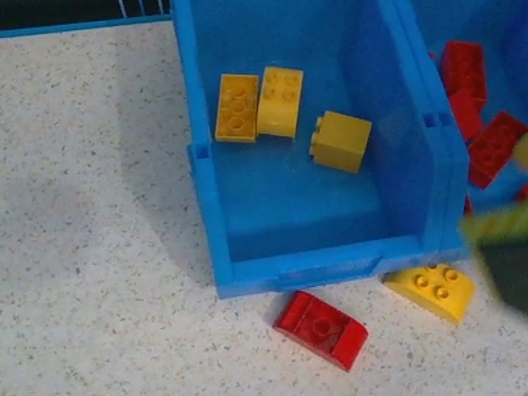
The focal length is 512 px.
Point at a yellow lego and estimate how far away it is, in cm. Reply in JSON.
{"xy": [431, 289], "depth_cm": 37.2}
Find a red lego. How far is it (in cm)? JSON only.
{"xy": [320, 328], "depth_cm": 36.0}
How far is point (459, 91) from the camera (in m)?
0.420
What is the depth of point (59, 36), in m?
0.479
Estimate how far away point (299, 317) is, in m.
0.359
